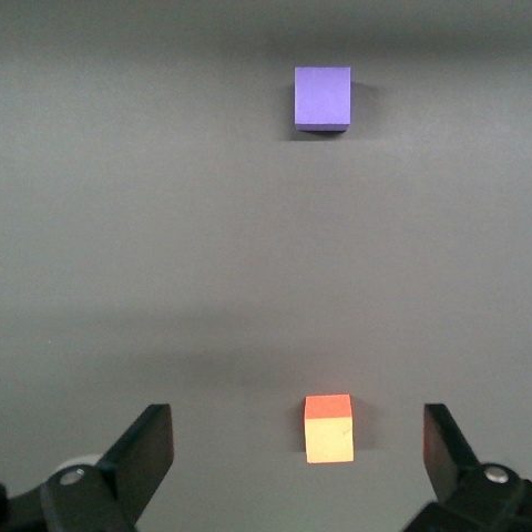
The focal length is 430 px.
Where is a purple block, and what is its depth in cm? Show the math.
Position in the image: (324, 98)
Endpoints: (294, 100), (351, 100)
Apparent span = 351 − 294 = 57 px
True span ≈ 6.4 cm
Distance = focal length × true span ÷ apparent span = 430 × 6.4 ÷ 57 = 48.3 cm
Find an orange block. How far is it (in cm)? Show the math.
Position in the image: (328, 429)
Endpoints: (327, 394), (329, 462)
Apparent span = √((329 − 327)² + (462 − 394)²) = 68 px
True span ≈ 8.5 cm
Distance = focal length × true span ÷ apparent span = 430 × 8.5 ÷ 68 = 53.8 cm
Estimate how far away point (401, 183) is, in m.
0.544
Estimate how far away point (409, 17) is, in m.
0.508
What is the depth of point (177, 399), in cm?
60.2
